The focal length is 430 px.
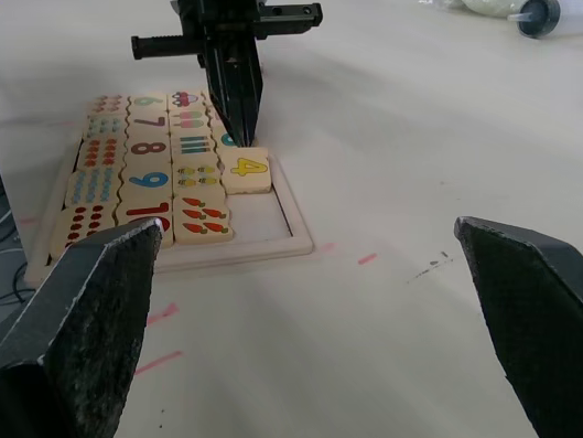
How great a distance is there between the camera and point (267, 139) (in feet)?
0.98

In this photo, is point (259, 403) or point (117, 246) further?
point (259, 403)

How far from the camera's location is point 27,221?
0.709ft

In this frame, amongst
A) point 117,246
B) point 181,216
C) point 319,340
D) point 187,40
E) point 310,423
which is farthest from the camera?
point 187,40

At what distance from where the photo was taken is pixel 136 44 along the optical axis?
0.936ft

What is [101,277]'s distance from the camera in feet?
0.23

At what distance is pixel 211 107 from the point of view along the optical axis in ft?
1.08

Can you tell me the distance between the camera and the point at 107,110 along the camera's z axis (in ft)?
1.05

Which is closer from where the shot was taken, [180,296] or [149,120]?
[180,296]

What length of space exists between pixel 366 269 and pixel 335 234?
0.090 feet

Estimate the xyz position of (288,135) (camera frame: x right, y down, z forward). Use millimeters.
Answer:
(-2, -59, 307)

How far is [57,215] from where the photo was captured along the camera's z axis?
8.65 inches

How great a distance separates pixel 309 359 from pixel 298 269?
0.05m

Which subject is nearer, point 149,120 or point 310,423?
point 310,423

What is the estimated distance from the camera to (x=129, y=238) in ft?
0.28

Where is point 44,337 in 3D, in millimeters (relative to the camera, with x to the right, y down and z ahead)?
(-33, 16, 57)

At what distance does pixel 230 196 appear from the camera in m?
0.24

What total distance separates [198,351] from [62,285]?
106 mm

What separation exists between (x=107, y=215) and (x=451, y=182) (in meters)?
0.20

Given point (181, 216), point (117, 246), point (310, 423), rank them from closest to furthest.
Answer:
point (117, 246) < point (310, 423) < point (181, 216)

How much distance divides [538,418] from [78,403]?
0.07m

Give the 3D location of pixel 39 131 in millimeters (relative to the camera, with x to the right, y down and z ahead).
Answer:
(-176, -61, 292)

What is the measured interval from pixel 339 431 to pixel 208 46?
22.9cm
